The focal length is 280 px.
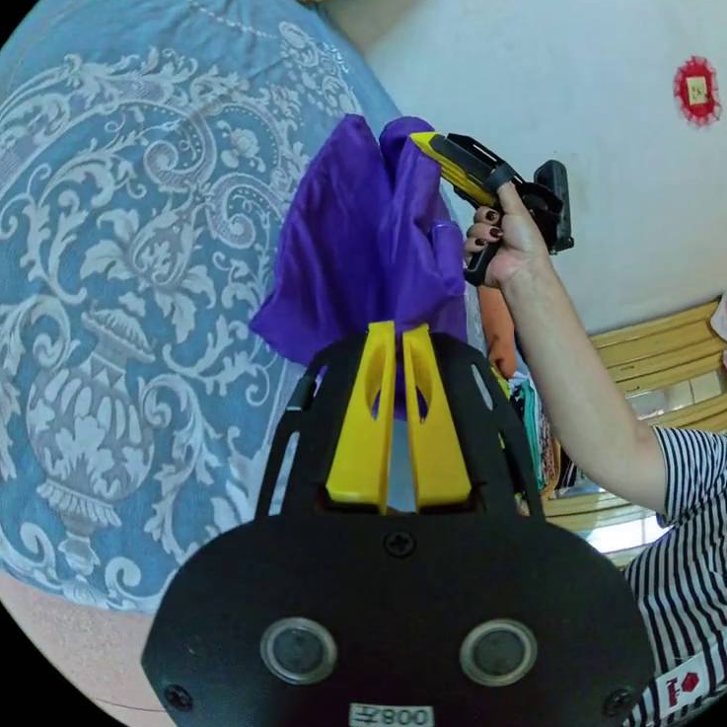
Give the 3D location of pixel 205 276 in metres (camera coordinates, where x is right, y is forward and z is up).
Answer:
(-0.125, 0.193, 0.064)

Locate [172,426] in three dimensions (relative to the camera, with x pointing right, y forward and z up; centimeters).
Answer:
(-12.5, 15.7, -4.3)

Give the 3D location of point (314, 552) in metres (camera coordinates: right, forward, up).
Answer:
(-0.011, 0.050, -0.039)

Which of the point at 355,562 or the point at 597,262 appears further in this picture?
the point at 597,262

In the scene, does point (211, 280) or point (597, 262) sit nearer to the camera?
point (211, 280)

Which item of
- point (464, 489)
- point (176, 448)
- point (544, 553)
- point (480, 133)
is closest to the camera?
point (544, 553)

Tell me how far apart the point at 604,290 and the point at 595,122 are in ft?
3.744

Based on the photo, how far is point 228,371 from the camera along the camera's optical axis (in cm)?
20.1

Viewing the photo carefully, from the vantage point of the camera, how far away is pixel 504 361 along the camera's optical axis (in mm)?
973

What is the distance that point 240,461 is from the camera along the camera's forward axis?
7.59 inches

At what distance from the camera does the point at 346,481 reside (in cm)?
6.9

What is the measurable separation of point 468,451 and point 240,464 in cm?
17.7

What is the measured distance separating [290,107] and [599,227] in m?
1.430

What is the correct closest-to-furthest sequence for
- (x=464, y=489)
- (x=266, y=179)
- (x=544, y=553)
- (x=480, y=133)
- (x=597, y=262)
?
(x=544, y=553)
(x=464, y=489)
(x=266, y=179)
(x=480, y=133)
(x=597, y=262)

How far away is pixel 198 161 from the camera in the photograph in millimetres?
186

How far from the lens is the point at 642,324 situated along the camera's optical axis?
1.438 meters

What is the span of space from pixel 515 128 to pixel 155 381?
1.184 meters

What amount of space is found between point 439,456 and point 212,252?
225mm

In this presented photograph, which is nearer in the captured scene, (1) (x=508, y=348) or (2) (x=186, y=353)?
(2) (x=186, y=353)

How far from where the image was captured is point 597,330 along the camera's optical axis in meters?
1.705

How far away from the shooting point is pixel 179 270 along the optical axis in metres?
0.174

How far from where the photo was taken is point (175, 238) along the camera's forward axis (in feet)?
0.563

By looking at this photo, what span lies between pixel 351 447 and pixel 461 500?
0.032 metres
